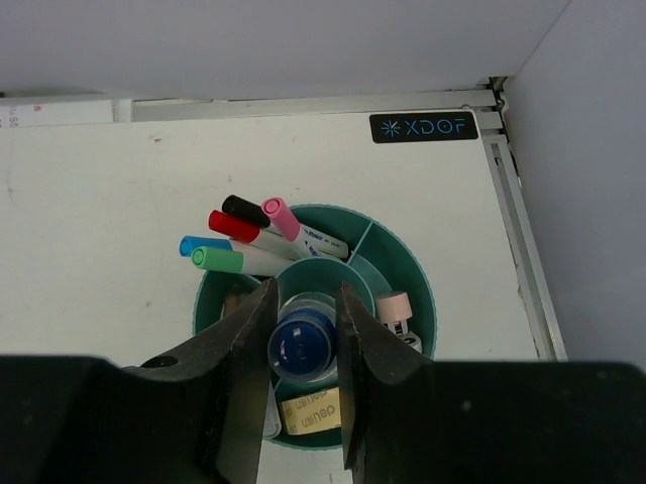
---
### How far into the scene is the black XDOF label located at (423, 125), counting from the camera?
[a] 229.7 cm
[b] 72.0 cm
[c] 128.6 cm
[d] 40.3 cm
d

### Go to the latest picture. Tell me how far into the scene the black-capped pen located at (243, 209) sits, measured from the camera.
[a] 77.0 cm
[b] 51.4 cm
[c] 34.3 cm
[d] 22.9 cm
d

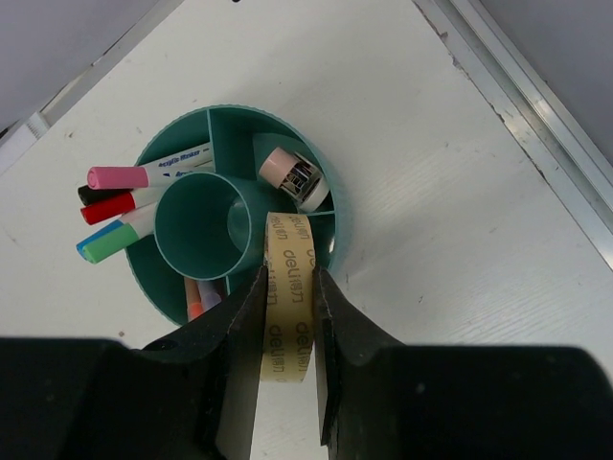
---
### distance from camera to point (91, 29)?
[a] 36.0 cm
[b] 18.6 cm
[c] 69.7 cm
a

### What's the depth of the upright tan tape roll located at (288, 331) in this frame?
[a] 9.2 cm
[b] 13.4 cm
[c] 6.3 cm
b

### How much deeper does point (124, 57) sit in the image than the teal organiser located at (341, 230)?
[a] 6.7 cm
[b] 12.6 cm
b

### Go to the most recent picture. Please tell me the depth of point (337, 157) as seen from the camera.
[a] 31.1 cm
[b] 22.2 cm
a

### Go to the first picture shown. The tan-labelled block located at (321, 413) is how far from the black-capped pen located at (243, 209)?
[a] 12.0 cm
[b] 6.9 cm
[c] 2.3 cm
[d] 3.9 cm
a

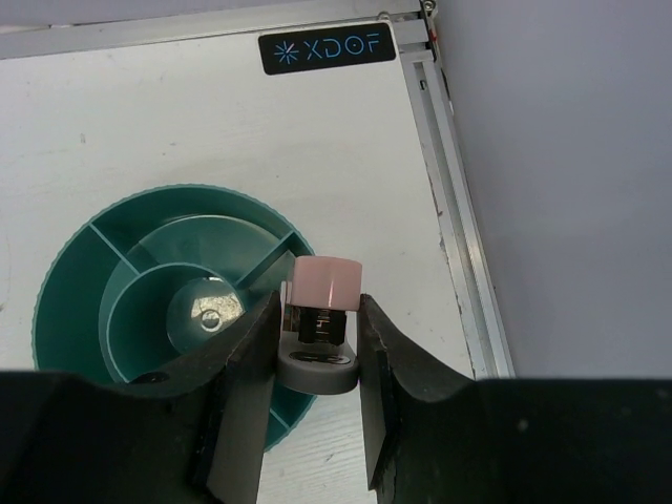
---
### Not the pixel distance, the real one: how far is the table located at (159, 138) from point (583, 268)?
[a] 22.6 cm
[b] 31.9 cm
b

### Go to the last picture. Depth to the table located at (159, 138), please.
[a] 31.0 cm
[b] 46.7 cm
a

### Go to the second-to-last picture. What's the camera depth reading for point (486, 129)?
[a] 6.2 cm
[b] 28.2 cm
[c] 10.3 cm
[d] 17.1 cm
b

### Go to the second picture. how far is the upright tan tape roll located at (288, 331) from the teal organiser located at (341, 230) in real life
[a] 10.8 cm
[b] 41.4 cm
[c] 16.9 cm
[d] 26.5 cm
a

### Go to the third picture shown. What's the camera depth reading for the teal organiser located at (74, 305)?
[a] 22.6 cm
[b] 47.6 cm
a

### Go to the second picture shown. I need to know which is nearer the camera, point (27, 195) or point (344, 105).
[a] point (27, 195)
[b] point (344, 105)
b

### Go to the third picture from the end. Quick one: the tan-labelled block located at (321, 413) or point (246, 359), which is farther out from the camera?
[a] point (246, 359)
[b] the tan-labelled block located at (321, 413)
b

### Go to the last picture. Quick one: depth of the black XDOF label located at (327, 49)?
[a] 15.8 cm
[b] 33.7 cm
b

